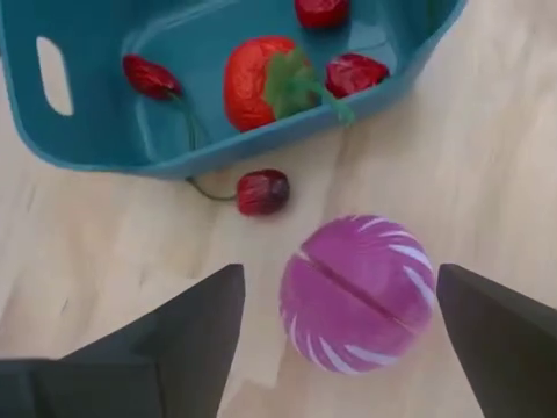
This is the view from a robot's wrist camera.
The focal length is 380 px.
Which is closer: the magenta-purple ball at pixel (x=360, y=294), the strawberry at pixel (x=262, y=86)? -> the magenta-purple ball
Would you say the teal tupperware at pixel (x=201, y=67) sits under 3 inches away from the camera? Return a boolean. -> false
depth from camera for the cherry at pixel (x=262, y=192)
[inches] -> 6.1 inches
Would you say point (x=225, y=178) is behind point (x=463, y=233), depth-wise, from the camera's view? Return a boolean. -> true
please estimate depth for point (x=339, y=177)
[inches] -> 6.5 inches
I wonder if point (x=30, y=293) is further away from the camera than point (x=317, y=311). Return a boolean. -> true
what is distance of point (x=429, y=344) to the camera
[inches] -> 5.8 inches
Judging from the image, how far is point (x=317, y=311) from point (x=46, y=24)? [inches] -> 5.9 inches
